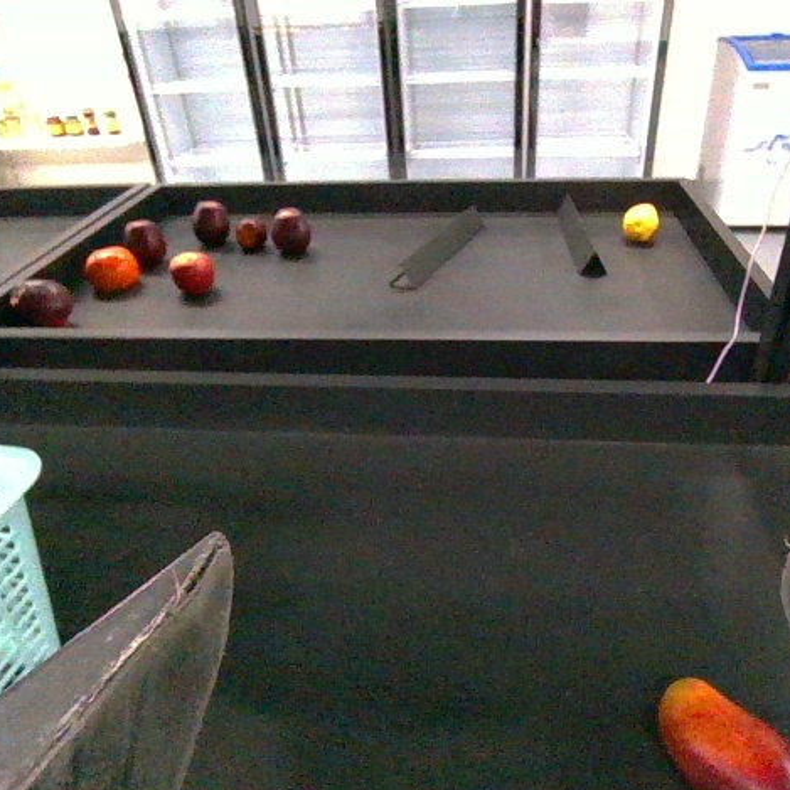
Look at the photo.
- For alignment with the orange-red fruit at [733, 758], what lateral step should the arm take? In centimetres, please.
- 17.2cm to the right
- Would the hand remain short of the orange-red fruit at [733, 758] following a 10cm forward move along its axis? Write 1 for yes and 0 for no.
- 1
